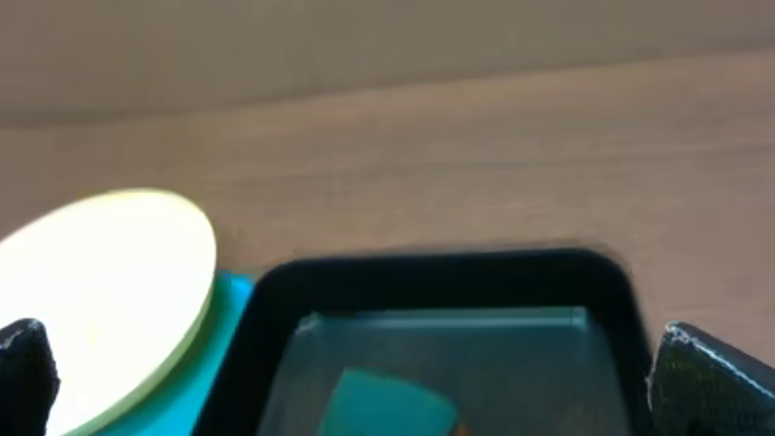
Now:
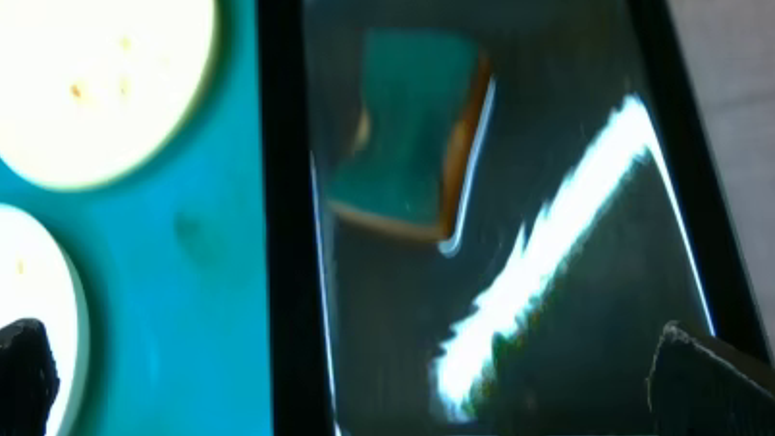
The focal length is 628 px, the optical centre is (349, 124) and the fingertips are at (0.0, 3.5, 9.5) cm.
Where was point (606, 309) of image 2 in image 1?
out of view
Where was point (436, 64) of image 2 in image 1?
[409, 418]
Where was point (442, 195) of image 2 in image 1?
out of view
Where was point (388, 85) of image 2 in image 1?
out of view
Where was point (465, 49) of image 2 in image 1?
[444, 410]
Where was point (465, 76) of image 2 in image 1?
out of view
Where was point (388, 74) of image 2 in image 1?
[352, 421]
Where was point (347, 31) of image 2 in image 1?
[325, 367]
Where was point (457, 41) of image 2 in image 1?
[437, 400]
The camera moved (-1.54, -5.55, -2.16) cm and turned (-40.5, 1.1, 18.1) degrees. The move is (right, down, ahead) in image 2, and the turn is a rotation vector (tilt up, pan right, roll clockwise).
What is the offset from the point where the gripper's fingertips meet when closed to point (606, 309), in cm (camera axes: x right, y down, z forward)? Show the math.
Match in image 1: out of view, so can't triangulate
Depth by eye ≈ 26.1 cm
Right of the camera = (x - centre x) * depth / focal length = (606 - 349) * 26.1 / 628 = 10.7 cm
Down from the camera = (y - centre y) * depth / focal length = (309 - 124) * 26.1 / 628 = 7.7 cm
From the fingertips = (right, down, depth) - fingertips = (10.7, 7.7, 26.1) - (0.0, 3.5, 9.5) = (10.7, 4.2, 16.6) cm
Is that point where the fingertips would close? no
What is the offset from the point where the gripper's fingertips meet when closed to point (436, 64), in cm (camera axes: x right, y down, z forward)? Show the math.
Match in image 1: (409, 418)
Lens distortion: small
Without the rotation = (409, 418) rotated by (40.5, -1.1, -18.1) degrees = (407, -72)
Shift in y = -72 - 64 = -136 px
Pixels from centre = -72 - 124 = -196 px
Depth = (focal length * move down - pixels from centre * move ahead) / shift = (628 * (-5.55) - (-196) * (-2.16)) / (-136) = (-3485.4 - 423.36) / (-136) = -3908.76 / (-136) = 28.7 cm
Right of the camera = (x - centre x) * depth / focal length = (436 - 349) * 28.7 / 628 = 4.0 cm
Down from the camera = (y - centre y) * depth / focal length = (64 - 124) * 28.7 / 628 = -2.7 cm
From the fingertips = (right, down, depth) - fingertips = (4.0, -2.7, 28.7) - (0.0, 3.5, 9.5) = (4.0, -6.2, 19.2) cm
Is that point where the fingertips would close? no
